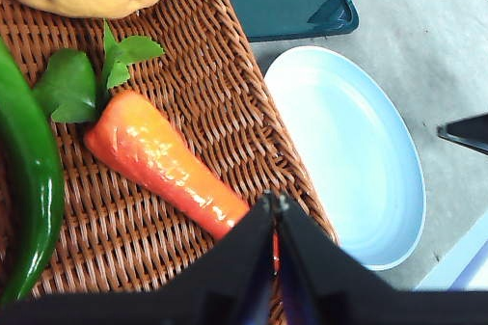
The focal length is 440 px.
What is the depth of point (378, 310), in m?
0.054
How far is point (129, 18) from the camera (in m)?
0.305
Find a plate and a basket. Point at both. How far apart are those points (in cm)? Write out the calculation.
Plate: at (346, 156), depth ≈ 40.4 cm
Basket: at (202, 80), depth ≈ 29.3 cm
Gap across the image ≈ 13.0 cm
Depth gap = 40.4 − 29.3 = 11.1 cm
Straight-line distance = √(gap across the image² + depth gap²) = √(13.0² + 11.1²) = 17.1 cm
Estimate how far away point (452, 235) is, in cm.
46.1
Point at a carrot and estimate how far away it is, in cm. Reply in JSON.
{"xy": [167, 167], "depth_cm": 23.2}
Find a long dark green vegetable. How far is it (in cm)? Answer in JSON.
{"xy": [13, 167], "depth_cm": 20.3}
